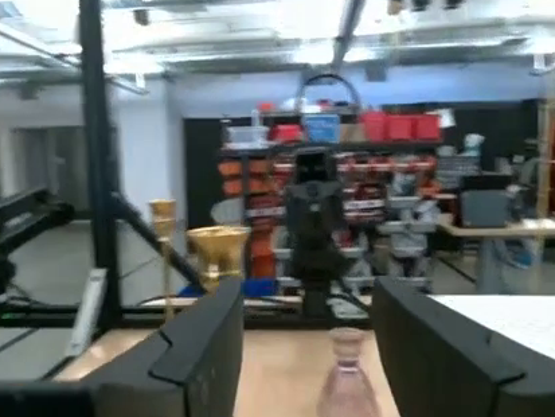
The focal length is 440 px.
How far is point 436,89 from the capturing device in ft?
14.750

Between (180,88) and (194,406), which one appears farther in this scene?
(180,88)

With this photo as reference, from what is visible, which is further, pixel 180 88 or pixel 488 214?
pixel 180 88

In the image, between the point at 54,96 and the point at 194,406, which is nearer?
the point at 194,406

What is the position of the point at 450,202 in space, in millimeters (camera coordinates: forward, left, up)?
(2370, -933, 32)

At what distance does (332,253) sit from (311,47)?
4.148 metres

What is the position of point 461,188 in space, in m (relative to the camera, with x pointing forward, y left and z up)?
(2.183, -0.912, 0.096)

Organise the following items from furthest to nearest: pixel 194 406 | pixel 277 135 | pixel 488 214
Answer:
pixel 277 135 > pixel 488 214 > pixel 194 406

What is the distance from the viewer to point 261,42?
14.518 ft

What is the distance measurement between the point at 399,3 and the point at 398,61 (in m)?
0.958

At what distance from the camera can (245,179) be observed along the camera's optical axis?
2.740 meters

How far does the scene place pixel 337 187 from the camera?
0.555 m

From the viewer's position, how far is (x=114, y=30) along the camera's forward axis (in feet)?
12.997

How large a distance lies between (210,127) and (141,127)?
32.52 inches

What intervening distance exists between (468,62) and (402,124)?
9.084ft

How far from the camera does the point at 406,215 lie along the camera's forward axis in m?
2.249

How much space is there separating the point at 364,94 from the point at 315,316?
4098 mm

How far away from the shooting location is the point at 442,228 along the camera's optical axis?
2.270m

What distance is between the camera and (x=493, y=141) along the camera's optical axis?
4520 mm

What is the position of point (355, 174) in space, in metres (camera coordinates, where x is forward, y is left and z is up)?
(2.290, -0.404, 0.178)

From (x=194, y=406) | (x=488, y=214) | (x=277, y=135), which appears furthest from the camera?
(x=277, y=135)

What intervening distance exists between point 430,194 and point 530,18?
110.40 inches

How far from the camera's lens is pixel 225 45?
173.51 inches
